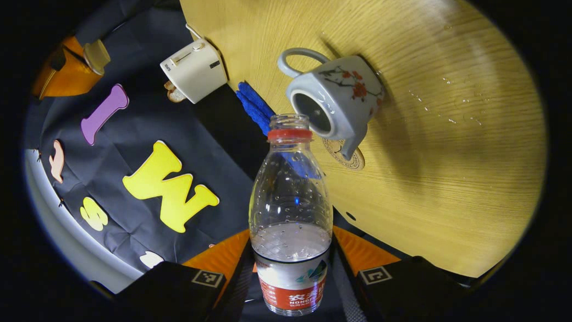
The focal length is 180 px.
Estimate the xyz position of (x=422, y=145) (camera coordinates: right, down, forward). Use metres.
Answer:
(0.116, -0.015, 0.117)

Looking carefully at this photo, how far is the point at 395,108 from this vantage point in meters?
0.117

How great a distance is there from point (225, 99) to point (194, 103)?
114 millimetres

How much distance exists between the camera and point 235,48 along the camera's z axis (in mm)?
279

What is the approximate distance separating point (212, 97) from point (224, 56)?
0.222 meters

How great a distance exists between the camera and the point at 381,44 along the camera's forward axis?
0.260 feet

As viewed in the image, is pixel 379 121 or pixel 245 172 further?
pixel 245 172

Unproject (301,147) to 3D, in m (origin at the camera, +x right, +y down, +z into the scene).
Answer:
(0.009, -0.009, 0.100)

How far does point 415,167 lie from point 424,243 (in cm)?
21.9

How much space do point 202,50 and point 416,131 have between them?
49.0cm

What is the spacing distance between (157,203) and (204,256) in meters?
0.656

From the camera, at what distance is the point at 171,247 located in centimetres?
57.8

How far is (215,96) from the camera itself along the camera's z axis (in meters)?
0.556

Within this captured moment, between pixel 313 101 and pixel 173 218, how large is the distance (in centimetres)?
71.2

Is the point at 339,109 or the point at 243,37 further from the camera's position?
the point at 243,37

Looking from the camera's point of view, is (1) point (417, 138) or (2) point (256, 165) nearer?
(1) point (417, 138)

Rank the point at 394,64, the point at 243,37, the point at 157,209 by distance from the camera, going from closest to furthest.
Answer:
the point at 394,64 → the point at 243,37 → the point at 157,209

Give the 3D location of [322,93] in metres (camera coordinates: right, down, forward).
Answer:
(0.020, -0.043, 0.090)

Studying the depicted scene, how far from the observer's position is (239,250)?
3.86 inches

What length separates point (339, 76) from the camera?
0.297 ft

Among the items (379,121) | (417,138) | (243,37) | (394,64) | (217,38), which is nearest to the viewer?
(394,64)

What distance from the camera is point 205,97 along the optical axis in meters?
0.543

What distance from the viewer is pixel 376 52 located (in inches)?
3.51
